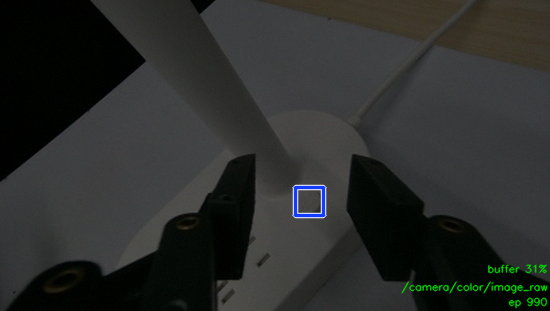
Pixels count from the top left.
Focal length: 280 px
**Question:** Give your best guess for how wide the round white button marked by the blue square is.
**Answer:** 14 millimeters

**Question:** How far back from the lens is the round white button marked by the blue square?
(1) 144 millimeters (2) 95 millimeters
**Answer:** 1

